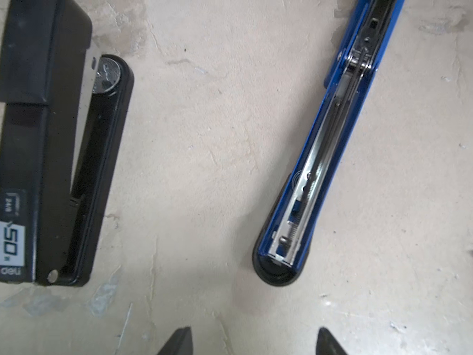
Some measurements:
Question: Moving the gripper 17 centimetres ahead, are its fingertips left short of the blue stapler near (322, 147)? Yes or no?
Answer: no

Question: To widen the gripper's gap from the blue stapler near (322, 147), is a move to the left or to the right needed?
Answer: left

Question: Horizontal centring check: should the black stapler near (45, 147) move left or right, with the camera held still?
Answer: right

